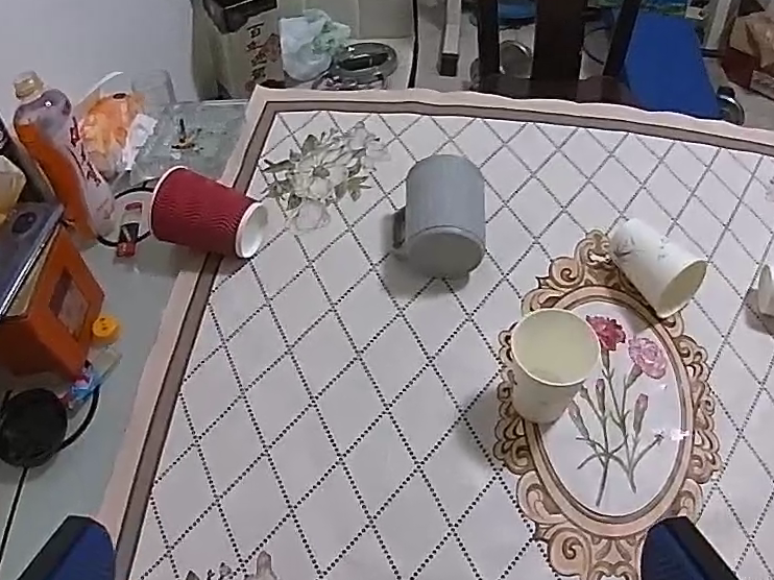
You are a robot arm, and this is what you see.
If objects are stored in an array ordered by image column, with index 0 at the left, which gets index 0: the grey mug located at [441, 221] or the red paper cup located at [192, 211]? the red paper cup
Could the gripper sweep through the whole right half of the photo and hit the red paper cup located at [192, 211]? no
